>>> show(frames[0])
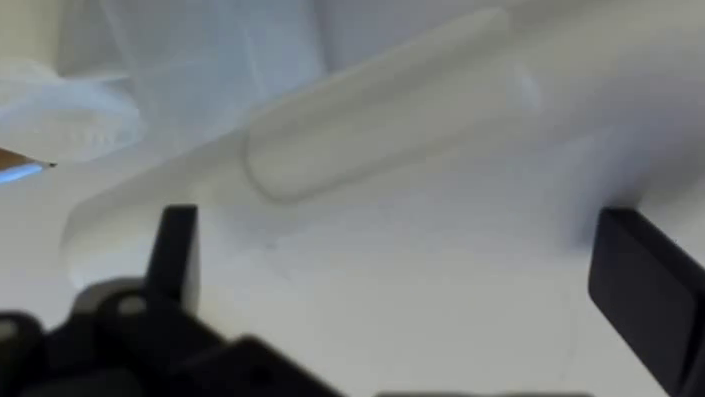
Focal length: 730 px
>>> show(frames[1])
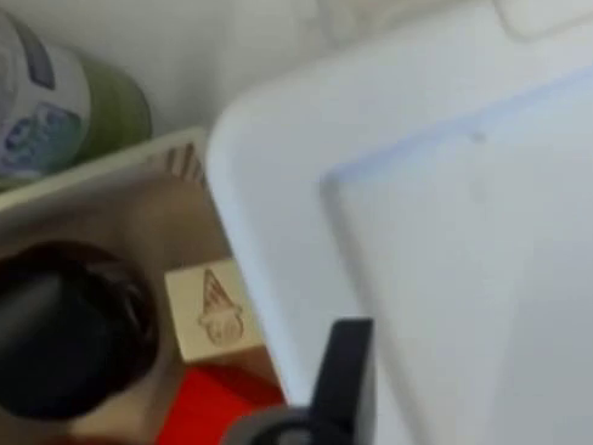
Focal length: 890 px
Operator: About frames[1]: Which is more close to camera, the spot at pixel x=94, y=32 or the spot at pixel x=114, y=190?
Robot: the spot at pixel x=114, y=190
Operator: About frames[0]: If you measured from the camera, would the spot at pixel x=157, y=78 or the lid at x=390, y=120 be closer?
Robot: the lid at x=390, y=120
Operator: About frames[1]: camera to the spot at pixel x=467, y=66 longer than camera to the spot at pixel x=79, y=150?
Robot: no
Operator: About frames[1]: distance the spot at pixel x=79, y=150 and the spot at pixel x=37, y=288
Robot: 4.3 centimetres
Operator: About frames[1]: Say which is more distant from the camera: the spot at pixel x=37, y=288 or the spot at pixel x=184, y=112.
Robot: the spot at pixel x=184, y=112
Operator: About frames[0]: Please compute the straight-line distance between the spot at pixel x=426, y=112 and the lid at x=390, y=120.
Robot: 0.7 centimetres
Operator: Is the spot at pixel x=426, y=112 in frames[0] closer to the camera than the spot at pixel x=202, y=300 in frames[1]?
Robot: yes
